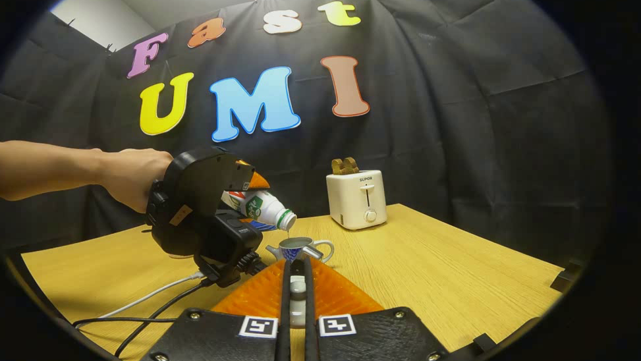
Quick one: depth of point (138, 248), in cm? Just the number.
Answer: 39
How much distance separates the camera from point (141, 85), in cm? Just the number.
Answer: 64
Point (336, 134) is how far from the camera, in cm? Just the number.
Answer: 77
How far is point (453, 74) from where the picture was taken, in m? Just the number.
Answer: 0.57
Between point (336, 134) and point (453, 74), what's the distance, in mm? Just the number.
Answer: 552
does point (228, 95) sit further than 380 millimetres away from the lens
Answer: Yes
